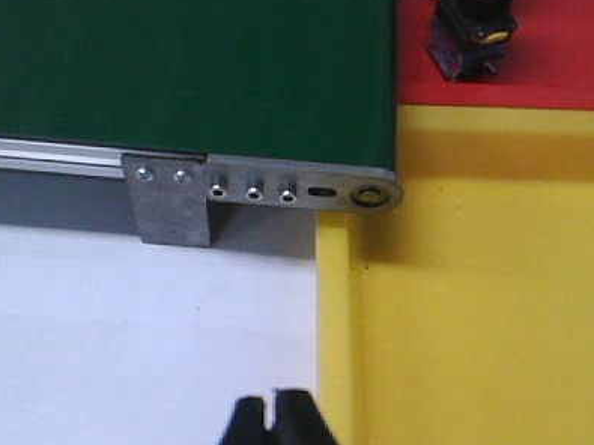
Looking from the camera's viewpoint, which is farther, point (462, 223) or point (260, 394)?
point (462, 223)

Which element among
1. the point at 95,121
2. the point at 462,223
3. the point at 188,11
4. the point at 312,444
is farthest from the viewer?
the point at 462,223

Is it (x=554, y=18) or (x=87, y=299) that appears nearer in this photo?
(x=87, y=299)

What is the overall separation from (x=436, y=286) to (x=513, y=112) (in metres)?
0.09

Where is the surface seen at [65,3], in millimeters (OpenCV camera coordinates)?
(-103, -97, 331)

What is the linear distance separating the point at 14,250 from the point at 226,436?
0.922 feet

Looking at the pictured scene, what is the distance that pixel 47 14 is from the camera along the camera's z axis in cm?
32.7

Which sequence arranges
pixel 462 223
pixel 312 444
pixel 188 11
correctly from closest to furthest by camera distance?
pixel 312 444
pixel 188 11
pixel 462 223

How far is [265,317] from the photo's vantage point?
338 millimetres

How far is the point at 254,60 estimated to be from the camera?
1.057 ft

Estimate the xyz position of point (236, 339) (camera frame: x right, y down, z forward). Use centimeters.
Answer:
(-2.7, 5.3, 33.2)

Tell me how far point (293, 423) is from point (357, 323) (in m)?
0.23

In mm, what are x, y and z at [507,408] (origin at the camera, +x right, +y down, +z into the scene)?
(90, 80, 321)

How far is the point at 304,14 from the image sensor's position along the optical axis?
337 mm

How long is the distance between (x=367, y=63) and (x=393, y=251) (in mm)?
90

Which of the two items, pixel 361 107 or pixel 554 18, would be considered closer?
pixel 361 107

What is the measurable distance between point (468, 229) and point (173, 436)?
6.73 inches

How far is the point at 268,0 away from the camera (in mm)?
340

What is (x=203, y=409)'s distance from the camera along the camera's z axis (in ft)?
1.03

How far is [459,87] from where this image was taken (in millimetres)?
377

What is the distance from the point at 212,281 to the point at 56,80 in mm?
112

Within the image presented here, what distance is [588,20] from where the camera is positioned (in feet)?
1.46

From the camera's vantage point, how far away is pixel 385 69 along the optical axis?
32.4 cm
